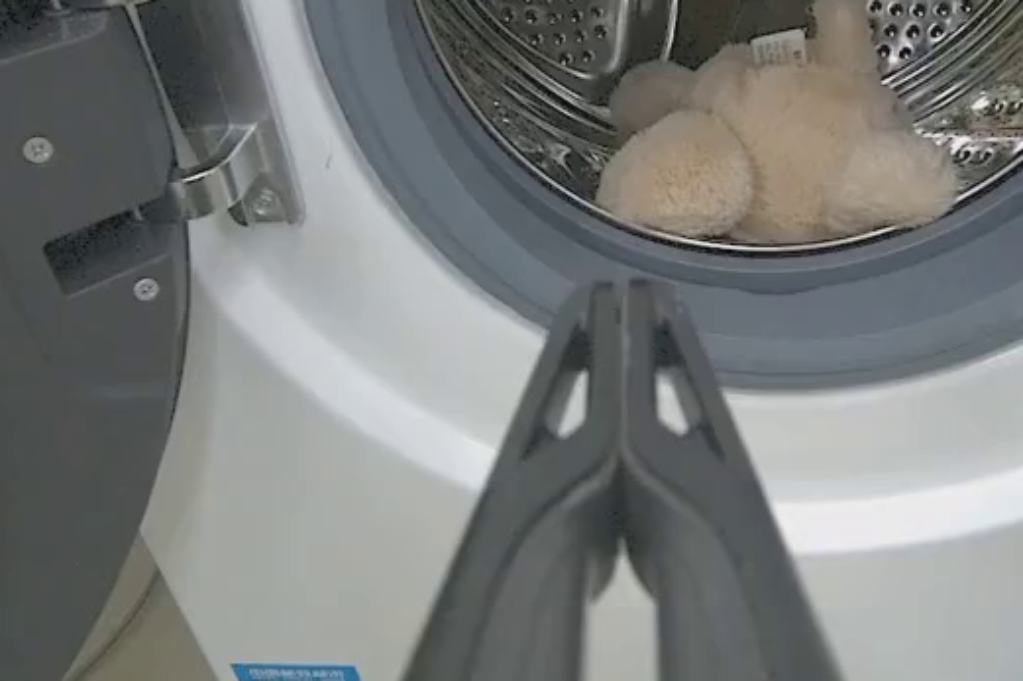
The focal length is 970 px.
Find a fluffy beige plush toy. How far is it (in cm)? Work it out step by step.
Location: (770, 156)
Edges: (614, 214), (896, 96)
Size in pixels = sqrt((896 - 614)**2 + (214 - 96)**2) = 306 px
True size ~ 16.2 cm
Distance = focal length * true size / size in pixels = 970 * 16.2 / 306 = 51.4 cm
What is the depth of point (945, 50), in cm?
71.2
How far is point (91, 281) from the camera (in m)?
0.30
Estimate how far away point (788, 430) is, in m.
0.42
